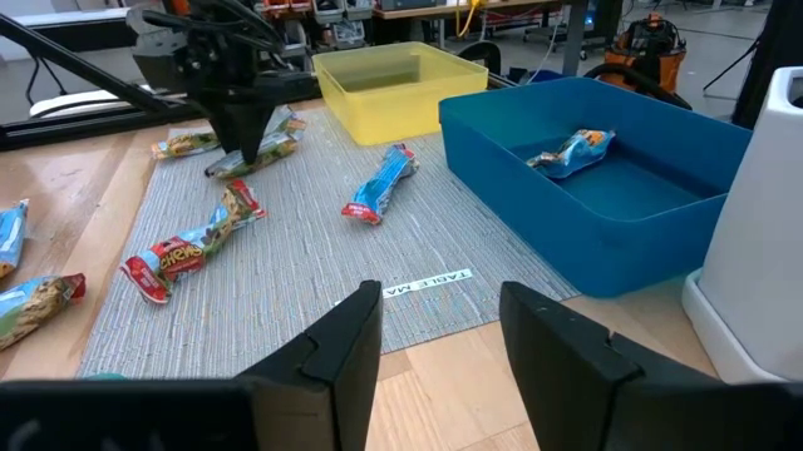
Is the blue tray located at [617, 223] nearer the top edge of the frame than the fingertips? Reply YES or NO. YES
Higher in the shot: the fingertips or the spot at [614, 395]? the fingertips
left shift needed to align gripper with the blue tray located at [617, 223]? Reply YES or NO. NO
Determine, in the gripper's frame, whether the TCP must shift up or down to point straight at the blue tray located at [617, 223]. down
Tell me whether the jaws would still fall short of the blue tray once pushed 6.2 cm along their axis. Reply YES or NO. YES
